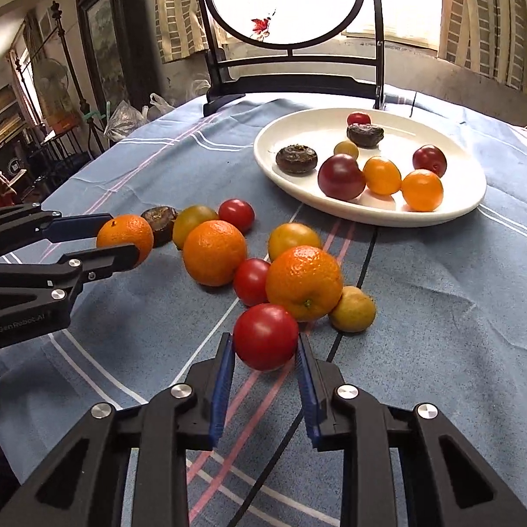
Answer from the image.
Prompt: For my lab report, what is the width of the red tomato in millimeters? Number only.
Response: 29

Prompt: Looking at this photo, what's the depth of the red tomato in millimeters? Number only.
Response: 110

